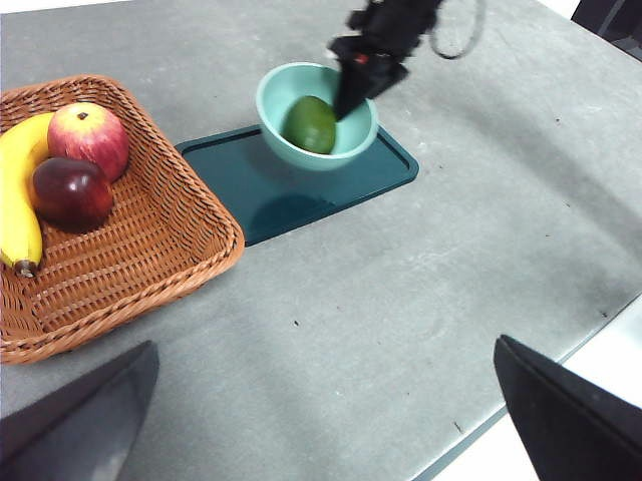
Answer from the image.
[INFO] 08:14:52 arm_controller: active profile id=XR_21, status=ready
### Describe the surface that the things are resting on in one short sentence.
They are resting on a grey tabletop with a few small dark specks.

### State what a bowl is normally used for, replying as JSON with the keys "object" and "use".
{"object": "bowl", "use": "holding food"}

### Tell me the distance between the camera and the tray at x=276, y=191. (Unit: millimeters) Tell me briefly.
505mm.

### The surface at x=445, y=319 and the surface at x=215, y=101: which is further from the camera? Answer in a sentence.
The surface at x=215, y=101 is the farther one.

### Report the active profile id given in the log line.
XR_21

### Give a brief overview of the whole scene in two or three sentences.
A woven basket on a grey table holds a yellow banana and two reddish fruits. Near it, a dark gripper reaches to a light teal bowl with a green, rounded item inside, over a dark teal rectangular tray. Two blurry dark shapes, likely the fingers of the camera's own gripper, show at the lower edges.

